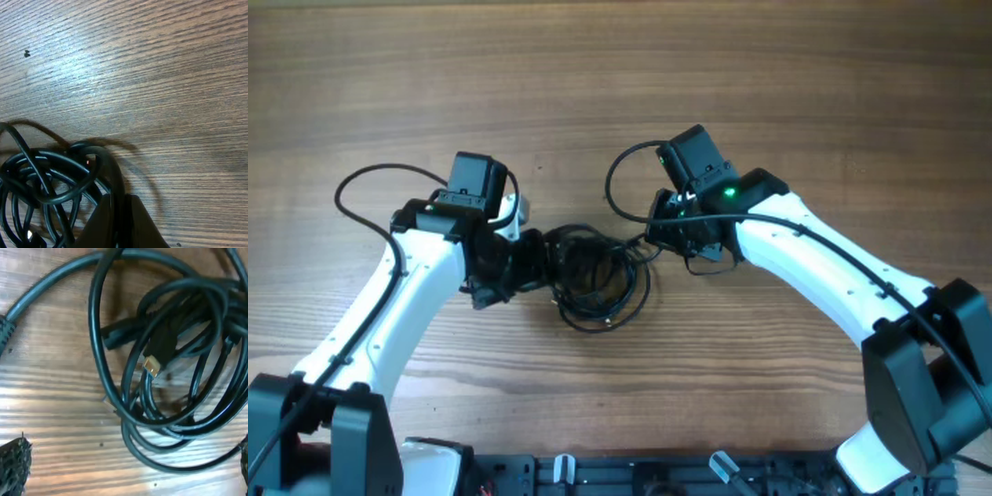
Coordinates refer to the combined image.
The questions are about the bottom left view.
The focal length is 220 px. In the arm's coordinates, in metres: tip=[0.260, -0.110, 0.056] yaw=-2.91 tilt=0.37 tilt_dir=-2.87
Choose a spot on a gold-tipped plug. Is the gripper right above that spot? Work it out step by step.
Gold-tipped plug: at (154, 364)
Going straight down, the gripper lands at: (112, 402)
Offset right in the image ≈ 0.019 m
Offset up in the image ≈ 0.026 m
Image right, in the arm's axes = (cos(yaw), sin(yaw)) = (cos(-2.91), sin(-2.91)) = (-0.973, -0.230)
Image up, in the arm's axes = (-sin(yaw), cos(yaw)) = (0.230, -0.973)
Move = offset right * image right + offset up * image up = 0.019 * (-0.973, -0.230) + 0.026 * (0.230, -0.973) = (-0.013, -0.030) m
New position = tip + move = (0.260, -0.110) + (-0.013, -0.030) = (0.247, -0.140) m
Length of the move = sqrt((-0.013)^2 + (-0.030)^2) = 0.033 m
Lined up (within 0.02 m)? 0.033 >= 0.02, so no
